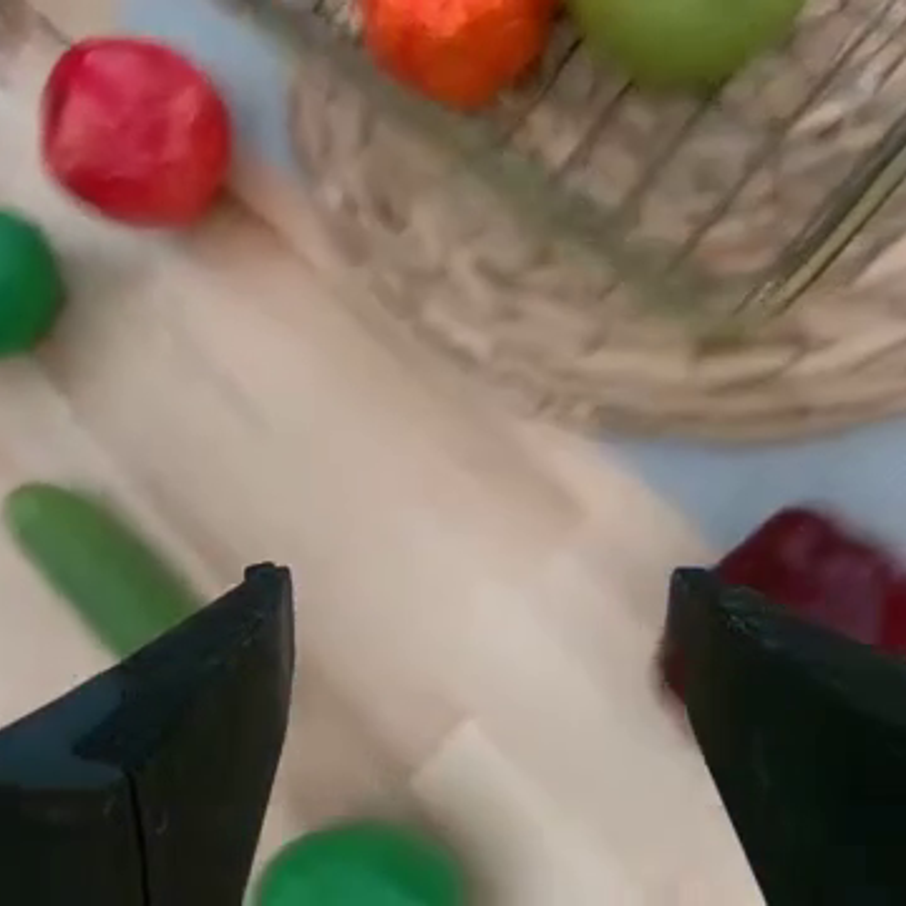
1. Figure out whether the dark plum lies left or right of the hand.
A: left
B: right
B: right
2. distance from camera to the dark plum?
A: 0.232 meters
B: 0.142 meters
A: 0.232 meters
